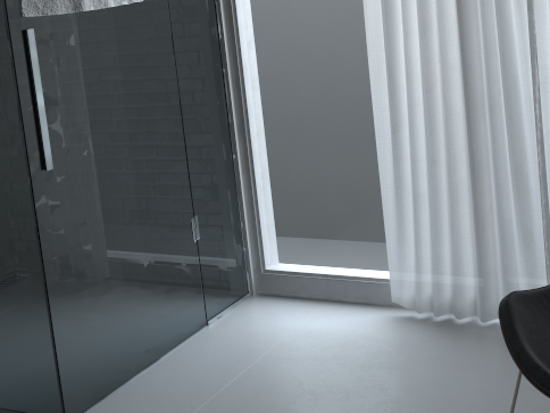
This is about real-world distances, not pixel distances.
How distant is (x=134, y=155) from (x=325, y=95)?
84 cm

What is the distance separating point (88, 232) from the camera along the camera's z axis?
3.35 meters

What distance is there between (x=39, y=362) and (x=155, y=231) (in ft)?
2.12

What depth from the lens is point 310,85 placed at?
396 cm

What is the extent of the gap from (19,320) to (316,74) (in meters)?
1.47

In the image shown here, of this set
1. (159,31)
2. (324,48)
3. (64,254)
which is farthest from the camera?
(324,48)

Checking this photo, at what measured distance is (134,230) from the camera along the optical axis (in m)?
3.58

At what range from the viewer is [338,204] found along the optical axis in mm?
4054

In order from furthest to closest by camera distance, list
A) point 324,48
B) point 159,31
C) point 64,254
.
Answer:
point 324,48 → point 159,31 → point 64,254

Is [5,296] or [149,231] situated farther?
[149,231]

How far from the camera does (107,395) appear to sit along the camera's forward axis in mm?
3488

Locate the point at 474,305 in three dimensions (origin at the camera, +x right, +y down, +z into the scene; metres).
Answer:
(0.74, 0.36, 3.79)

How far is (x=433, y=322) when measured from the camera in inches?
150

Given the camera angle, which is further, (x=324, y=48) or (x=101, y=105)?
(x=324, y=48)

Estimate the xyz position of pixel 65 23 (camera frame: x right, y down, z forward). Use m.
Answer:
(-0.68, -0.59, 3.20)

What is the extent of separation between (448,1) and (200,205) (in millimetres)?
1236

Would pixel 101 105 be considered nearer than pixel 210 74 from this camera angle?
Yes

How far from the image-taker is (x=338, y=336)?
149 inches

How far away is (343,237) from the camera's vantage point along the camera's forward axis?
13.4 feet

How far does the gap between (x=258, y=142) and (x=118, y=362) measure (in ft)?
3.66

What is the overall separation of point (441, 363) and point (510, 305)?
82 cm

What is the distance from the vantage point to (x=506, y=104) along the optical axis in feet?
11.2

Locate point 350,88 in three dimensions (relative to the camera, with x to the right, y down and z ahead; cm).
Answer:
(29, -46, 388)
